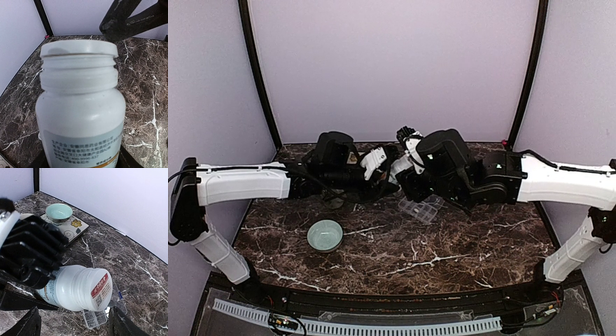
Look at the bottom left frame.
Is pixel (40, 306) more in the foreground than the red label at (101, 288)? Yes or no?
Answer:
No.
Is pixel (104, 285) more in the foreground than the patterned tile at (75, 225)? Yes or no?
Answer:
Yes.
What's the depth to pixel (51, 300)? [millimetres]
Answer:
119
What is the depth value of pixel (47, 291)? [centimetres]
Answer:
12.0
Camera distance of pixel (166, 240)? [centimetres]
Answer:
50.9
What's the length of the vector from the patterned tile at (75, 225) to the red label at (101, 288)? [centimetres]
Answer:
46.8
